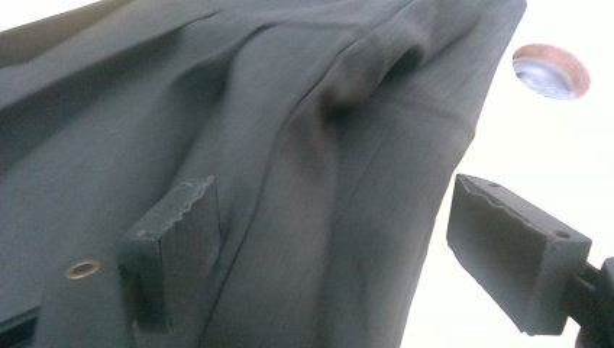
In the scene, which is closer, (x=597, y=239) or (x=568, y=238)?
(x=568, y=238)

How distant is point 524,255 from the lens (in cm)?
6.8

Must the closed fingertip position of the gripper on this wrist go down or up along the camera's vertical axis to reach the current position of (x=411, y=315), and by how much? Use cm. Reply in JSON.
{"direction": "down", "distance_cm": 5.9}

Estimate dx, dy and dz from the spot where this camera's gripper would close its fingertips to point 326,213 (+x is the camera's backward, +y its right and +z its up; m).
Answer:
(-0.050, 0.001, -0.014)

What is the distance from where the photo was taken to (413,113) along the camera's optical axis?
188mm

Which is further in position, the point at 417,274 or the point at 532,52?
the point at 532,52

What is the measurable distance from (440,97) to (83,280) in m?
0.194

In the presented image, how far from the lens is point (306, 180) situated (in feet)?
0.539

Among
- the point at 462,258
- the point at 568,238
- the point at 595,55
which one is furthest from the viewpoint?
the point at 595,55

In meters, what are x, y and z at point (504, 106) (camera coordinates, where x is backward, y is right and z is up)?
(-0.193, 0.122, 0.041)

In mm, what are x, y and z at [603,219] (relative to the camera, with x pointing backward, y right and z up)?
(-163, 154, -24)

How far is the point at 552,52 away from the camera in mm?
212

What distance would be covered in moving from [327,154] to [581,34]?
20.0cm

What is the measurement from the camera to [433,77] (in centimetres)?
19.9

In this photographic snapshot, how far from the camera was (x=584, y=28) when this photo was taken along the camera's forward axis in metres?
0.217

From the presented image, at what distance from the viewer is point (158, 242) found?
0.199ft

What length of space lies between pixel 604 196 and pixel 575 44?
111 mm

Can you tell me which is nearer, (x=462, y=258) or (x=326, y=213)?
(x=462, y=258)

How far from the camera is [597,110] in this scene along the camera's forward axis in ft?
0.623

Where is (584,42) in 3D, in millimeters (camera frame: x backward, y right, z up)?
(-212, 188, 89)

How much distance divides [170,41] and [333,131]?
0.122m

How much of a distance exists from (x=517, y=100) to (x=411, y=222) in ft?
0.360

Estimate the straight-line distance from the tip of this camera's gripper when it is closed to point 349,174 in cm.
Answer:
6.3

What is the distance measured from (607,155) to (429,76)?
4.27 inches

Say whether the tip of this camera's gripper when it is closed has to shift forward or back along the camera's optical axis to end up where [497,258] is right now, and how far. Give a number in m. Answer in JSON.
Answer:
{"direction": "back", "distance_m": 0.037}

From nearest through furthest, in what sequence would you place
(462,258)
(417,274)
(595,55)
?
(462,258)
(417,274)
(595,55)

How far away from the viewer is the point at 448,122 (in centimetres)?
18.5
